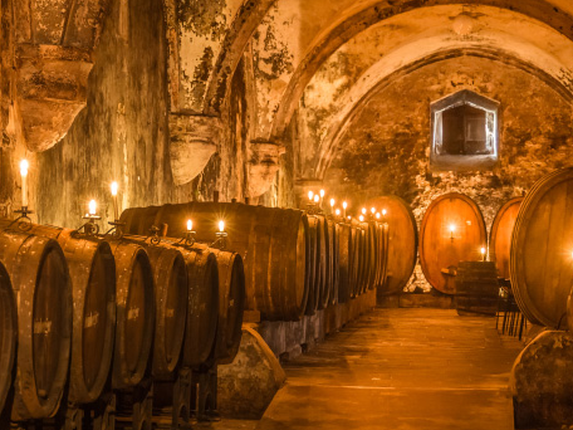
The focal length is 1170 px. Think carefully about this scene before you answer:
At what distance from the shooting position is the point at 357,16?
59.6 ft

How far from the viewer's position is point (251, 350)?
26.0 feet

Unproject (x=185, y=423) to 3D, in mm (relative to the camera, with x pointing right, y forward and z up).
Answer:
(-609, 7020, -1250)

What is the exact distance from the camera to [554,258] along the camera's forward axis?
8.78m

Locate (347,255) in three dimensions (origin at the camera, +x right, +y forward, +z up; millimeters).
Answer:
(708, 13750, -477)

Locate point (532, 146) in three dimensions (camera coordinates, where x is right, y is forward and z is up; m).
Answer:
(4.71, 22.77, 1.32)

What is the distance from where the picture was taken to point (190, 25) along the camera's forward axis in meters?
12.5

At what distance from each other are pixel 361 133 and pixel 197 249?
16.4m

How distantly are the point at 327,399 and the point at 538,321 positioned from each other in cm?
217

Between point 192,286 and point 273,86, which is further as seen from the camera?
point 273,86

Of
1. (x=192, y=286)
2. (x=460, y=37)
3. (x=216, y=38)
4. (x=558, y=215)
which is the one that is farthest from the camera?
(x=460, y=37)

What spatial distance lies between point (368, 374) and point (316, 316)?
2428mm

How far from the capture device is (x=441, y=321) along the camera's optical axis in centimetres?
1613

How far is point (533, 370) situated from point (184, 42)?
6.35 metres

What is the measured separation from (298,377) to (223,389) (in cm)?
143

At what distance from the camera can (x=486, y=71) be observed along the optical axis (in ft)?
75.8

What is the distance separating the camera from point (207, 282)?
7.06 meters

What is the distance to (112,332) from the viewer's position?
5.50 m

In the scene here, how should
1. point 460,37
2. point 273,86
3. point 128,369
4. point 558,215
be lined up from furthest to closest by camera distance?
1. point 460,37
2. point 273,86
3. point 558,215
4. point 128,369

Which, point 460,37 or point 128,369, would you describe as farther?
point 460,37

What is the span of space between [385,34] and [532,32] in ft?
8.42

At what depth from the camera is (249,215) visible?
30.9 feet
